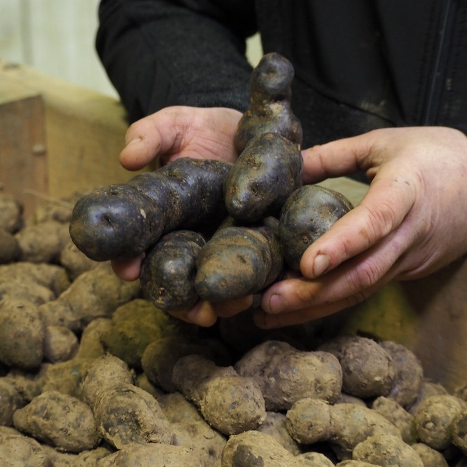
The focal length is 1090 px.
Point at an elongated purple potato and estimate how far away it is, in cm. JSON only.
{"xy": [148, 208], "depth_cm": 59.0}
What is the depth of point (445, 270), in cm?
68.1
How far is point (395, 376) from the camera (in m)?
0.648
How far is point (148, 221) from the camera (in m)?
0.588
